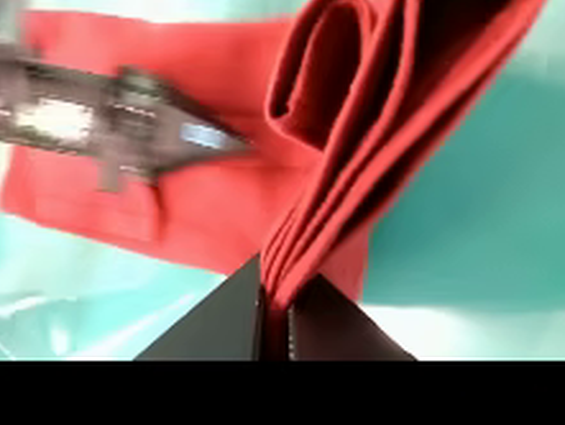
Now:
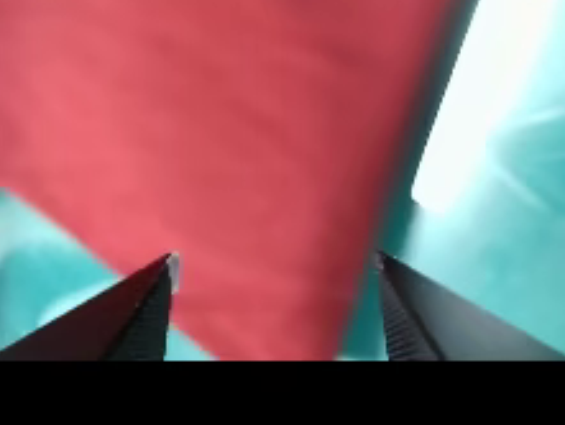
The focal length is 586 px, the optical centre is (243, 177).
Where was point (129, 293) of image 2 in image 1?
on the gripper
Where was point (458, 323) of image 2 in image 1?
on the gripper
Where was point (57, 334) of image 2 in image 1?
on the gripper
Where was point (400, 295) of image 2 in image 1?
on the gripper
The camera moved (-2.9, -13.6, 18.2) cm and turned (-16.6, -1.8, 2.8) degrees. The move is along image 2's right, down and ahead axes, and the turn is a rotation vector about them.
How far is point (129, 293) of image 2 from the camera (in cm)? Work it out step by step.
In image 1: it moves with the camera, so can't triangulate
Estimated depth ≈ 13.7 cm
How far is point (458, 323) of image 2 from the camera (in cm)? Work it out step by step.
In image 1: it moves with the camera, so can't triangulate
Estimated depth ≈ 11.7 cm
